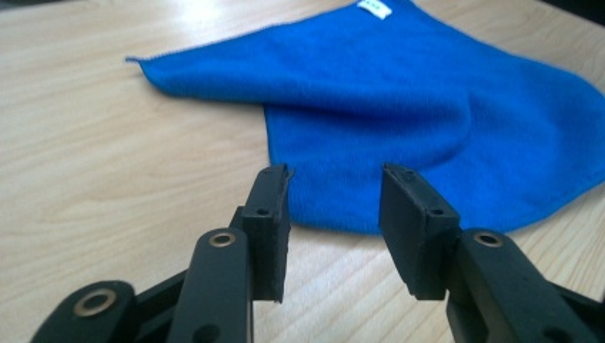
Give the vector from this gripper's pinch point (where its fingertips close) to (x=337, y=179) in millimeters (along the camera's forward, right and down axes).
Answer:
(74, 11, -3)

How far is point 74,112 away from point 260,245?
0.199 meters

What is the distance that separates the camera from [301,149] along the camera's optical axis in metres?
0.200

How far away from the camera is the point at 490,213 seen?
0.599 ft

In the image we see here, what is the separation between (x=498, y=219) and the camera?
0.180m

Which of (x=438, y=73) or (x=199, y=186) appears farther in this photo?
(x=438, y=73)

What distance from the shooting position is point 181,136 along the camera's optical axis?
0.652 feet

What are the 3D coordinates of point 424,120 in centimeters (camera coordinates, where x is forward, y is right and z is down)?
(20.2, 7.9, -3.3)

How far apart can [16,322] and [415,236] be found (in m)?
0.159

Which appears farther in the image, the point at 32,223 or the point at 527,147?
the point at 527,147

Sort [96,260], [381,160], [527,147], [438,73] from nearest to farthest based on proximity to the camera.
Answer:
[96,260], [381,160], [527,147], [438,73]

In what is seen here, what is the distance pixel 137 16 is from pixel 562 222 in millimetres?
373

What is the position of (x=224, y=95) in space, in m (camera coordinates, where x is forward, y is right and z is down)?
(0.216, -0.055, -0.053)

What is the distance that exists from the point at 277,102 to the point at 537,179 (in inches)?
7.12

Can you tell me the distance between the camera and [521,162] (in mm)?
214

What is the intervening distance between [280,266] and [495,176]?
183 mm

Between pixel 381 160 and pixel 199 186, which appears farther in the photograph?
pixel 381 160

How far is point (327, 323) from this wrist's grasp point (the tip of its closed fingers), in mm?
65

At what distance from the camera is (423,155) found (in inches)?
7.93

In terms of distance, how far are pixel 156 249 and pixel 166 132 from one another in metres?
0.082

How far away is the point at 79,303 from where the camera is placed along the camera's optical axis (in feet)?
0.177

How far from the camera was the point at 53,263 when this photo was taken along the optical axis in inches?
5.57

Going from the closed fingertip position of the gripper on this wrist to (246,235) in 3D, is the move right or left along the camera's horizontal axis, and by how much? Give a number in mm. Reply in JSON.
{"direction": "left", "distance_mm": 22}

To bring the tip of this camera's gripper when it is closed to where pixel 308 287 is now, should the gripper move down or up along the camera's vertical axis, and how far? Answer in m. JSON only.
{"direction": "down", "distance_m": 0.048}

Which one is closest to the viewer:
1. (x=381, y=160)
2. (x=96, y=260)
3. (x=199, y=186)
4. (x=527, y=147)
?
(x=96, y=260)

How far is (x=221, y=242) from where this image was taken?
70 millimetres

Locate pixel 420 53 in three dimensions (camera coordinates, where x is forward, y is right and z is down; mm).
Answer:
(296, 113, -113)
